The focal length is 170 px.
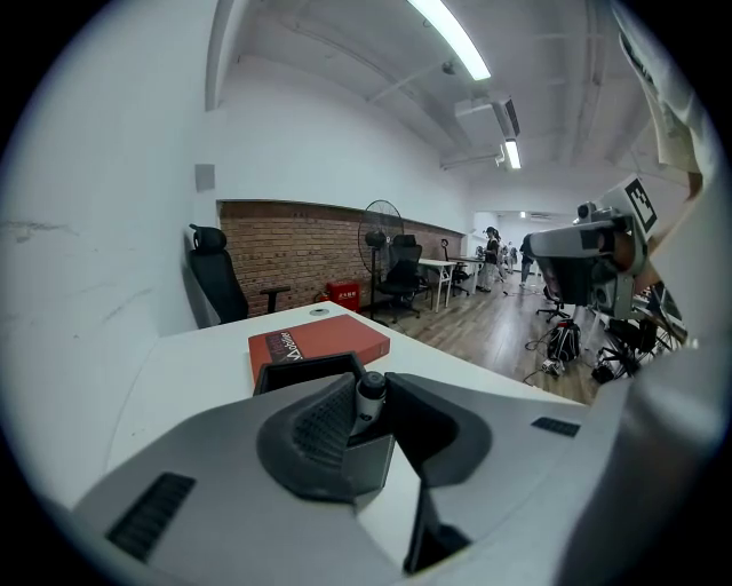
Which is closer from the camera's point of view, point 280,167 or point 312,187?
point 280,167

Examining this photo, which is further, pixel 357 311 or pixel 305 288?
pixel 357 311

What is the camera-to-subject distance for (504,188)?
3556 mm

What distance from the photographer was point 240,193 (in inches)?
45.68

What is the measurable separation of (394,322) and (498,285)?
4.215 metres

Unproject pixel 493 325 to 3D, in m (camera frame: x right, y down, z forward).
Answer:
(1.782, 0.487, 2.106)

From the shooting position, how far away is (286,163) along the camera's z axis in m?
1.339

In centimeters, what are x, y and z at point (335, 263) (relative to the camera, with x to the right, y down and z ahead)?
(-39.4, -34.2, 211.1)

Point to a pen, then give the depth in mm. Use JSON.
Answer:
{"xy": [370, 389], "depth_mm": 94}

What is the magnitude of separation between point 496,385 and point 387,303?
268.0 cm

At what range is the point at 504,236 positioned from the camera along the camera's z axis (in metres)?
5.059

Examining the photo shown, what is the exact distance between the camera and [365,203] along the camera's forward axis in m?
2.068

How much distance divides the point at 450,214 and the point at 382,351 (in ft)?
14.201

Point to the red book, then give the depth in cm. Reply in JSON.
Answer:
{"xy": [316, 342], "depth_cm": 31.9}

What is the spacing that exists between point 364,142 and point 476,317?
2.959 m

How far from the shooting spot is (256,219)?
4.641 ft

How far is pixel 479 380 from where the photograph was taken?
0.840ft

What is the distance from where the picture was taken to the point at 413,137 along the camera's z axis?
2.407m

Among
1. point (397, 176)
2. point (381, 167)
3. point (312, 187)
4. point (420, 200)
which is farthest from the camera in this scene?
point (420, 200)
